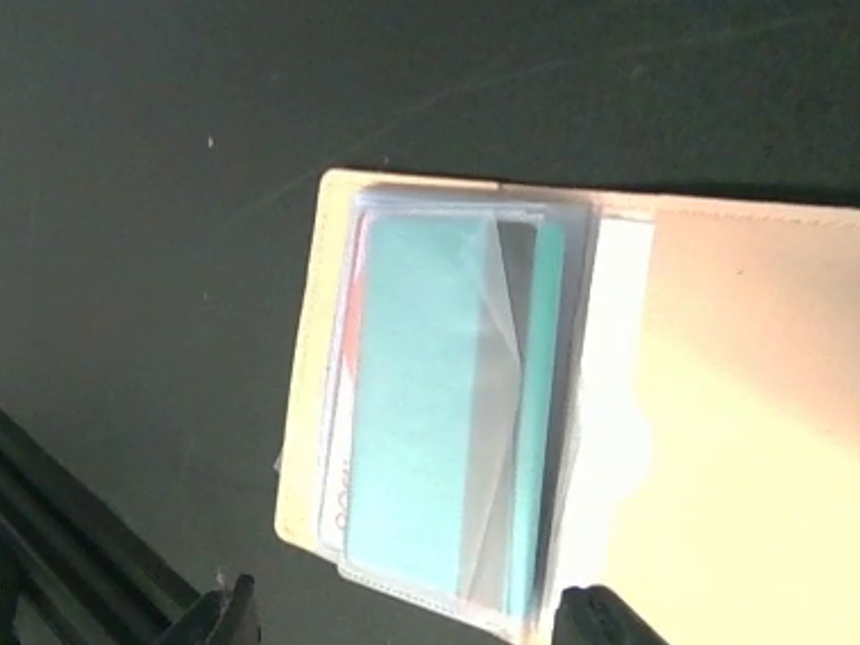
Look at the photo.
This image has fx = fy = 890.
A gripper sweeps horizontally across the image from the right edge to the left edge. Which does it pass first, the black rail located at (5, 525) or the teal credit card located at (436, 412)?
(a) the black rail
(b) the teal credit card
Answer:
(b) the teal credit card
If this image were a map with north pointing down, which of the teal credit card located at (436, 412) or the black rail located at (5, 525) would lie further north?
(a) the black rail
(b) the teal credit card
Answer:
(a) the black rail
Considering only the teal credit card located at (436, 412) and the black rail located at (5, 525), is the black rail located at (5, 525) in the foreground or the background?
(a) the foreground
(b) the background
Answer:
(b) the background
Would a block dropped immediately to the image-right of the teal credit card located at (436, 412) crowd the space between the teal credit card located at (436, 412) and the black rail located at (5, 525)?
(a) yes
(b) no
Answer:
(b) no
